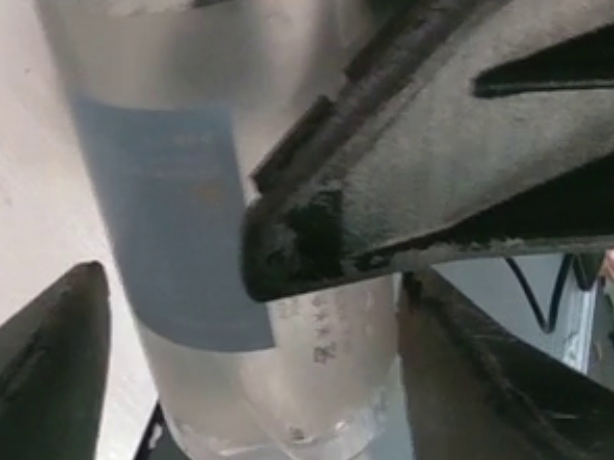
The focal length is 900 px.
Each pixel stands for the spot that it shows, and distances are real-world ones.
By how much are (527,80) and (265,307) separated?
0.145ft

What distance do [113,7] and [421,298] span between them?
57 mm

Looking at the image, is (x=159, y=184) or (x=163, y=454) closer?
(x=159, y=184)

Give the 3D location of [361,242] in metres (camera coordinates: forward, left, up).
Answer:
(0.114, -0.007, -0.001)

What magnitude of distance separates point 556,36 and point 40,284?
0.276 m

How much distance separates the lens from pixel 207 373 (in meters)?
0.127

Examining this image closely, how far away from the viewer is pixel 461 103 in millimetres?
110

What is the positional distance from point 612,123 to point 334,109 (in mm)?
43

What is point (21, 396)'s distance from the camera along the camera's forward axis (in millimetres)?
91

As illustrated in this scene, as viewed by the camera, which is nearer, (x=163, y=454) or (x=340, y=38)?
(x=340, y=38)

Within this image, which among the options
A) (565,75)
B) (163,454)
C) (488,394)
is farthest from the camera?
(163,454)

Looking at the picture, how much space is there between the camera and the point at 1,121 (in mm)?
333

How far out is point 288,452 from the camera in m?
0.135

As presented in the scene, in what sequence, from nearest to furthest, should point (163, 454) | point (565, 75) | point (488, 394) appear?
point (488, 394), point (565, 75), point (163, 454)

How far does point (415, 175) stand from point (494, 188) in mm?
14

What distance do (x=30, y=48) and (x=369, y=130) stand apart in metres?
0.274

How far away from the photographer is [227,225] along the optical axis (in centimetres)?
11.2

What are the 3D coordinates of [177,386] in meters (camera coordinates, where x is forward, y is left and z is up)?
(0.132, 0.019, -0.023)

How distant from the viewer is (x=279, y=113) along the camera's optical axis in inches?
4.18

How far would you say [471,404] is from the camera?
89mm

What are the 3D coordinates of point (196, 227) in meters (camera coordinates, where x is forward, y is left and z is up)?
(0.112, 0.014, 0.000)

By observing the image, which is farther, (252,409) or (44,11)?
(252,409)

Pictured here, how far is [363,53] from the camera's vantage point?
0.109m
